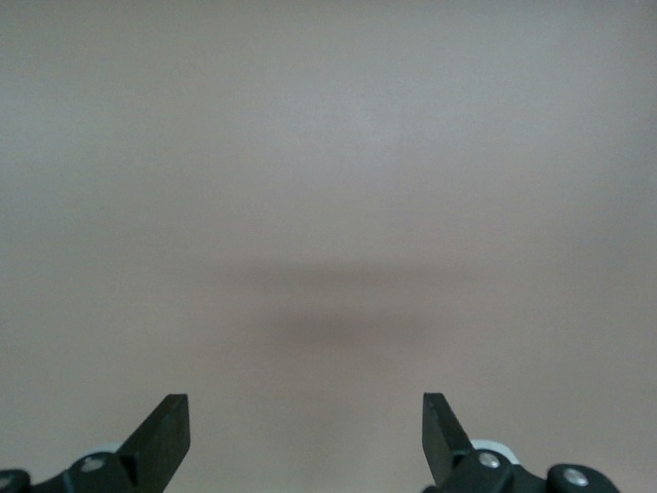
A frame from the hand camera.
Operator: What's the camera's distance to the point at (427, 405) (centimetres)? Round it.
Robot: 15 cm.
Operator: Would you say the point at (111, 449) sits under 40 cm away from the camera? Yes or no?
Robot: No.
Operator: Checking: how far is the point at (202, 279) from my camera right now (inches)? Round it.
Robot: 24 in.
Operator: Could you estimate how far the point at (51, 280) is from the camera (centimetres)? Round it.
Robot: 62 cm.
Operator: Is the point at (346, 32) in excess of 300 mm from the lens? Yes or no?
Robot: Yes.
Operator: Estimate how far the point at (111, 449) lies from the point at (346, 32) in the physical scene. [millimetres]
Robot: 757 mm.
